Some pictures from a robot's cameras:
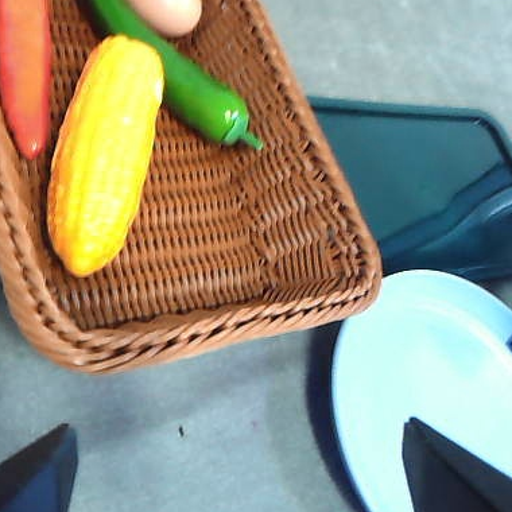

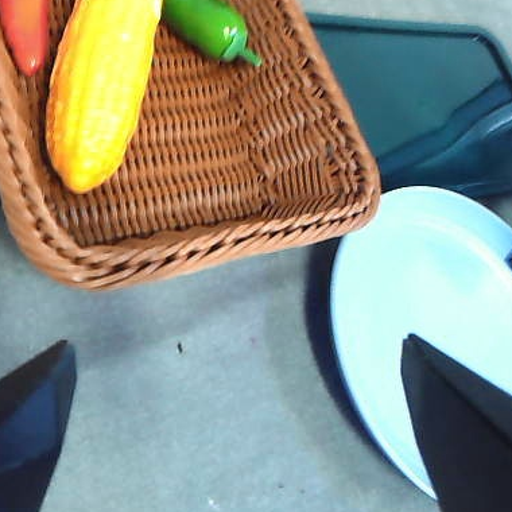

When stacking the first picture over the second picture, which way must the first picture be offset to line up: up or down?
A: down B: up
B
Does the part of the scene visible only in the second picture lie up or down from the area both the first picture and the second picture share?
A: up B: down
B
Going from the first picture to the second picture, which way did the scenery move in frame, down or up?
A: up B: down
A
